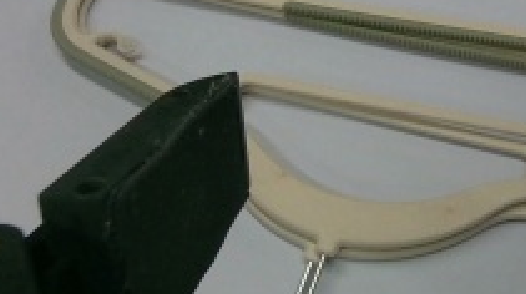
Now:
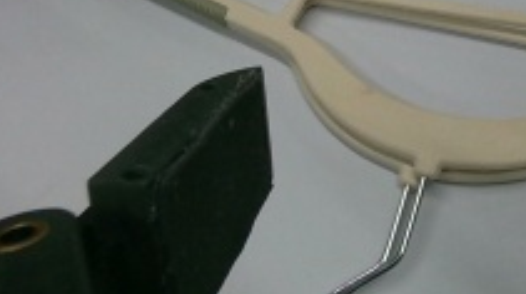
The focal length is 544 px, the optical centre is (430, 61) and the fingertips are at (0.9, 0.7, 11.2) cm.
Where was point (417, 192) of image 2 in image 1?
[317, 268]
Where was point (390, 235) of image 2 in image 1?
out of view
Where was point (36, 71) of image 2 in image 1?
out of view
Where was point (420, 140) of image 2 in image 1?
[323, 221]
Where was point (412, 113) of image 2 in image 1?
[319, 195]
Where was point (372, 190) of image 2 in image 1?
[278, 267]
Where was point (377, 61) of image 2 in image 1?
[296, 146]
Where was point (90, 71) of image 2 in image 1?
[32, 150]
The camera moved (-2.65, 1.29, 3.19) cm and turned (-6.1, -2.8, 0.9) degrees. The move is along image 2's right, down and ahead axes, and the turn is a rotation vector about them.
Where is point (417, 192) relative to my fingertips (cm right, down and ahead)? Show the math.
Same point in image 1: (317, 268)
Lens distortion: small
With the camera's turn undone = (317, 268) rotated by (6.1, 2.8, -0.9) degrees = (350, 204)
Disparity in x = 350 − 417 = -67 px
Pixels from centre = 350 − 430 = -80 px
Depth = (focal length × move right − pixels from centre × move ahead) ÷ disparity = (544 × (-2.65) − (-80) × 3.19) ÷ (-67) = (-1441.6 − (-255.2)) ÷ (-67) = -1186.4 ÷ (-67) = 17.7 cm
Right of the camera = (x − centre x) × depth ÷ focal length = (417 − 430) × 17.7 ÷ 544 = -0.4 cm
Down from the camera = (y − centre y) × depth ÷ focal length = (192 − 61) × 17.7 ÷ 544 = 4.3 cm
From the fingertips = (right, down, depth) − fingertips = (-0.4, 4.3, 17.7) − (0.9, 0.7, 11.2) = (-1.3, 3.6, 6.5) cm
Between the fingers? no
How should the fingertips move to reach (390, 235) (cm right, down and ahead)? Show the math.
Same point in image 1: out of view, so can't triangulate
Depth by eye ≈ 17.1 cm
Right of the camera = (x − centre x) × depth ÷ focal length = (390 − 430) × 17.1 ÷ 544 = -1.3 cm
Down from the camera = (y − centre y) × depth ÷ focal length = (235 − 61) × 17.1 ÷ 544 = 5.5 cm
From the fingertips = (right, down, depth) − fingertips = (-1.3, 5.5, 17.1) − (0.9, 0.7, 11.2) = (-2.2, 4.8, 5.9) cm
Between the fingers? no
